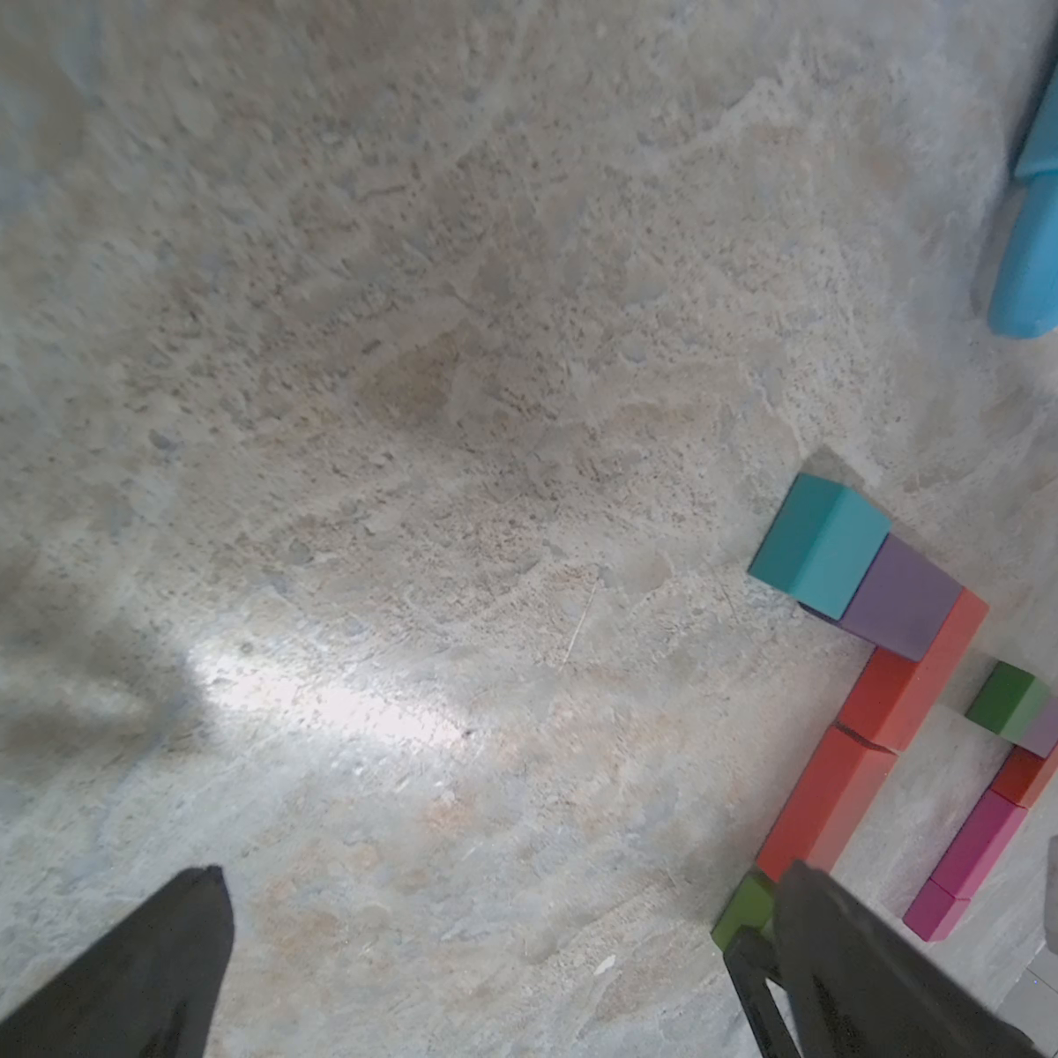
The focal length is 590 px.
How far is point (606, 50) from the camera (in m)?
0.100
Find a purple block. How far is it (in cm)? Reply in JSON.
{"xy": [899, 597], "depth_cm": 18.0}
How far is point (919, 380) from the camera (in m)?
0.172
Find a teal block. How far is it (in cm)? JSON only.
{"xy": [818, 541], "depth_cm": 15.3}
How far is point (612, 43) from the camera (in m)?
0.100
